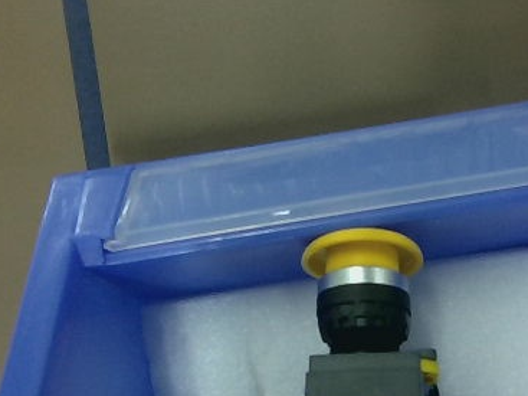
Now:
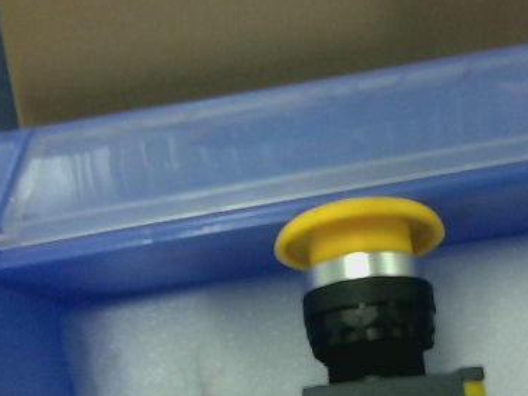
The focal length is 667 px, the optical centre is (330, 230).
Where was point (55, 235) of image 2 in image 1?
[152, 241]
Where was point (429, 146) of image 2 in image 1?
[425, 179]
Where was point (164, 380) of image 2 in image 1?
[221, 360]
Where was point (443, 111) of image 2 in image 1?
[436, 153]
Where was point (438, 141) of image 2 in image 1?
[431, 175]
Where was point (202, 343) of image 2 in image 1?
[251, 331]
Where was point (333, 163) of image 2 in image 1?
[354, 191]
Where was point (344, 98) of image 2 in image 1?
[363, 143]
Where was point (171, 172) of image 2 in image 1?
[236, 196]
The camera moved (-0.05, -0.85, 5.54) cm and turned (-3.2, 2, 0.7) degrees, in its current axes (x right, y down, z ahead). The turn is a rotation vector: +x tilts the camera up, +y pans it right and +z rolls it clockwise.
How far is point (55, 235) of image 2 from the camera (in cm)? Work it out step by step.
Match in image 1: (152, 241)
Lens distortion: small
Corrected for the turn = (152, 241) rotated by (3.2, -2, -0.7) degrees = (127, 206)
Parallax in x = 127 − 55 = 72 px
Pixels from centre = 127 − 330 = -203 px
Depth = (focal length × move right − pixels from centre × move ahead) / parallax = (667 × (-0.05) − (-203) × 5.54) / 72 = (-33.35 − (-1124.62)) / 72 = 1091.27 / 72 = 15.2 cm
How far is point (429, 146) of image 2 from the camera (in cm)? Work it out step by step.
Match in image 1: (425, 179)
Lens distortion: small
Corrected for the turn = (425, 179) rotated by (3.2, -2, -0.7) degrees = (401, 141)
Parallax in x = 401 − 429 = -28 px
Pixels from centre = 401 − 330 = 71 px
Depth = (focal length × move right − pixels from centre × move ahead) / parallax = (667 × (-0.05) − 71 × 5.54) / (-28) = (-33.35 − 393.34) / (-28) = -426.69 / (-28) = 15.2 cm
